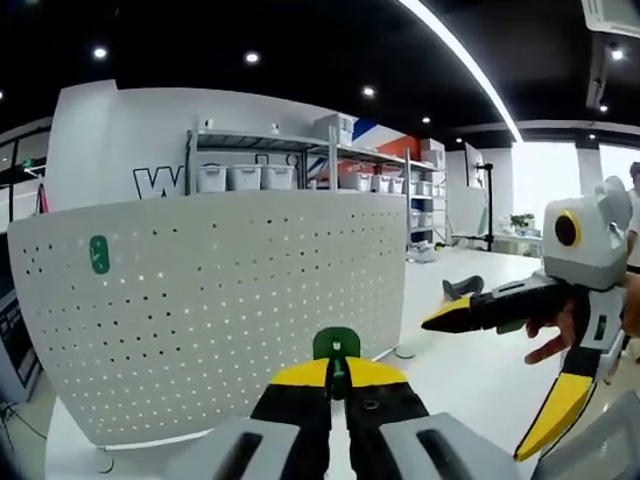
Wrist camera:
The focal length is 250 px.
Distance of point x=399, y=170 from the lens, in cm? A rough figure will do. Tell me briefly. The estimated depth of point x=399, y=170 from the camera is 418 centimeters.
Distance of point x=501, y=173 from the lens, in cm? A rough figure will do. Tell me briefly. The estimated depth of point x=501, y=173 from the camera is 427 centimeters.
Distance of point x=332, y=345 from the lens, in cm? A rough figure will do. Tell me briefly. The estimated depth of point x=332, y=345 from the camera is 12 centimeters.
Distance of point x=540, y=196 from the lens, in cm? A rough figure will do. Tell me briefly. The estimated depth of point x=540, y=196 from the camera is 353 centimeters.
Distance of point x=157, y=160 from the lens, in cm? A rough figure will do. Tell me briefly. The estimated depth of point x=157, y=160 from the camera is 208 centimeters.
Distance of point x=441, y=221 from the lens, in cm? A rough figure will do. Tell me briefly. The estimated depth of point x=441, y=221 from the camera is 461 centimeters.
